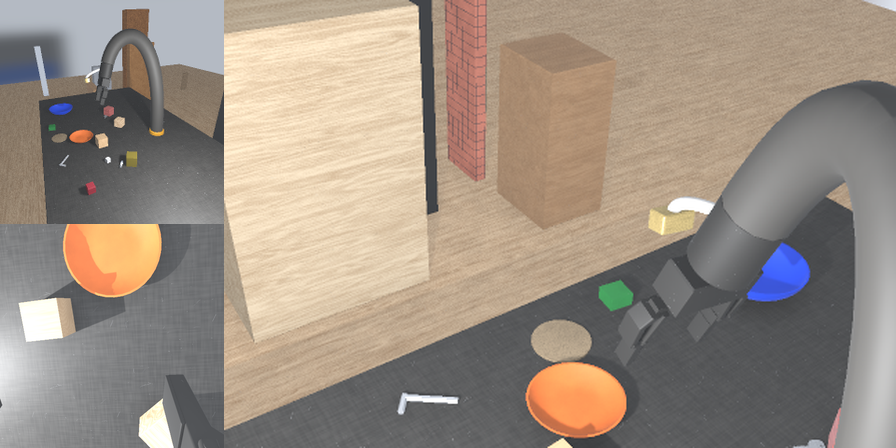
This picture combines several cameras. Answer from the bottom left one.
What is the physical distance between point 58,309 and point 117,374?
0.141 metres

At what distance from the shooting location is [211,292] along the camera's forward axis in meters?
0.301

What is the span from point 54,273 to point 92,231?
0.283 feet

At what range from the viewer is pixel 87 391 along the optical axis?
1.177 ft

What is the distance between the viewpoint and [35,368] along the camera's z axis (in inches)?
14.44

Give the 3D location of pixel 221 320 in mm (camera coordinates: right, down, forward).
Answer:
(161, -22, 305)

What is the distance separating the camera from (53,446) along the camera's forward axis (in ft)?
1.273

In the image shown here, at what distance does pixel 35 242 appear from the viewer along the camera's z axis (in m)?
0.330

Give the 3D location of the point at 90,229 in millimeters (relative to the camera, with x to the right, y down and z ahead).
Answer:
(-31, -154, 308)

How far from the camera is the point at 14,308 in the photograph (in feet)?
1.162

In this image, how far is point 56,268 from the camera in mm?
332

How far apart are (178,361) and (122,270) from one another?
0.164 meters

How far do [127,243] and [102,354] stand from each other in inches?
6.78

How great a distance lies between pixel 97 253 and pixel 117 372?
18.8cm

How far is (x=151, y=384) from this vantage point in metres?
0.339

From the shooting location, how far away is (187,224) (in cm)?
29.1

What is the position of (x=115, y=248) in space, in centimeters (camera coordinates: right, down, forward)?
(0.5, -12.8, 30.9)
